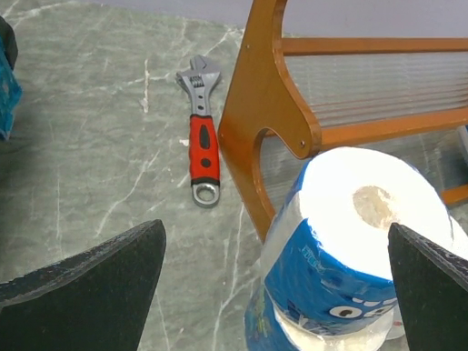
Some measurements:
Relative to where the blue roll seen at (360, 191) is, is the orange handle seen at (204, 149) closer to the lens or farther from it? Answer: Farther.
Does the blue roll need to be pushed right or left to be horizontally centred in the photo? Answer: Left.
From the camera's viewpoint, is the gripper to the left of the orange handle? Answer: No.
